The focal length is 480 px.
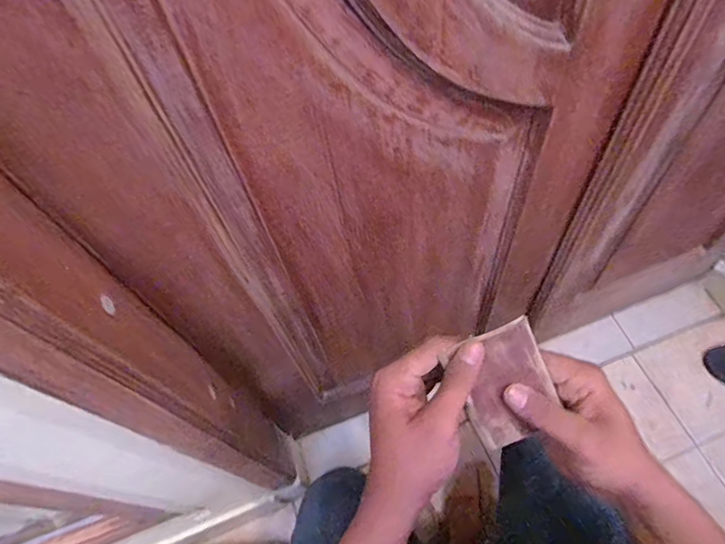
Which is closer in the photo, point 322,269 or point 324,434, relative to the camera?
point 322,269

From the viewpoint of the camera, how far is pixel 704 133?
22.12 inches

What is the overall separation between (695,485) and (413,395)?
3.054ft

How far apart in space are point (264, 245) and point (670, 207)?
671 mm

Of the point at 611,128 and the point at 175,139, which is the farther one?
the point at 611,128

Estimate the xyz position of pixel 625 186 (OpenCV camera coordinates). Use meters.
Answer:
(0.335, -0.108, 0.590)

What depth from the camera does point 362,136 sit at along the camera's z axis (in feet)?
1.24

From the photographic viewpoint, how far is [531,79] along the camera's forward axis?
0.38 meters

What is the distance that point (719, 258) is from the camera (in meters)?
0.99

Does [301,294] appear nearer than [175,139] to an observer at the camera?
No

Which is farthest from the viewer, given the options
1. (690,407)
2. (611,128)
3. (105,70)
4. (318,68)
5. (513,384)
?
(690,407)

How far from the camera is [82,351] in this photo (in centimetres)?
32.5

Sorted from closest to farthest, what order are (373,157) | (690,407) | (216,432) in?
(373,157)
(216,432)
(690,407)

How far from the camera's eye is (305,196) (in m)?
0.41

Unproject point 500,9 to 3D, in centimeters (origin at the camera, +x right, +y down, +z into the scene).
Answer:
(9.5, -18.1, 32.4)

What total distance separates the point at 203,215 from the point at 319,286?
7.72 inches

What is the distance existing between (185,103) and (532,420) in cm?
33.2

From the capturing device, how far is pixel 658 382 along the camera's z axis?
1013 millimetres

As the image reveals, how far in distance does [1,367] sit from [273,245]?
22.4 cm

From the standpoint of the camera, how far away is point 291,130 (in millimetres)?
355

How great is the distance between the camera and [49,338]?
0.974ft

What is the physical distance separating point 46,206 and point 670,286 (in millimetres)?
1205

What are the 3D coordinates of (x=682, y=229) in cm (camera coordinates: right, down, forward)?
(59.5, -7.9, 85.6)
